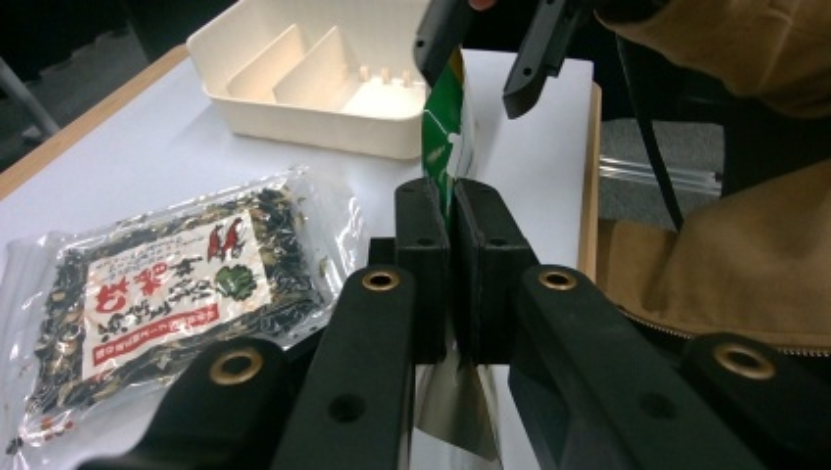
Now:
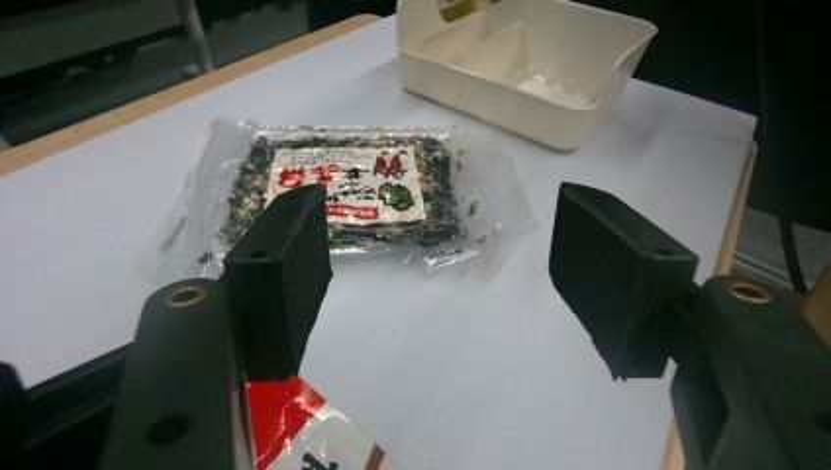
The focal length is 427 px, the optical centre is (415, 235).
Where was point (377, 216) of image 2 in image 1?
[217, 315]
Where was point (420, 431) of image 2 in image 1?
out of view
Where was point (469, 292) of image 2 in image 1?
hidden
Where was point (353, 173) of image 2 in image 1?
[184, 267]
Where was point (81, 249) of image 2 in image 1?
out of view
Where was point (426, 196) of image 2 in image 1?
[269, 270]
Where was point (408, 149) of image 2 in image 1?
[244, 214]
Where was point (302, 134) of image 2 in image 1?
[120, 231]
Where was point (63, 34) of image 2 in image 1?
out of view
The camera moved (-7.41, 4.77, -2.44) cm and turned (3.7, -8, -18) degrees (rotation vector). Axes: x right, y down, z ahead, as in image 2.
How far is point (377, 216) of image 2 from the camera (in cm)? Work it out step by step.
In image 1: (217, 315)
Lens distortion: small
Corrected for the turn = (217, 315) rotated by (-3.7, 8, 18) degrees = (265, 285)
Shift in x = 265 − 377 = -112 px
Pixels from centre = 265 − 415 = -150 px
Depth = (focal length × move right − pixels from centre × move ahead) ÷ shift = (427 × (-7.41) − (-150) × (-2.44)) ÷ (-112) = (-3164.07 − 366) ÷ (-112) = -3530.07 ÷ (-112) = 31.5 cm
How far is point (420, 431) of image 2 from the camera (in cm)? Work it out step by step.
In image 1: out of view, so can't triangulate
Estimated depth ≈ 22.3 cm
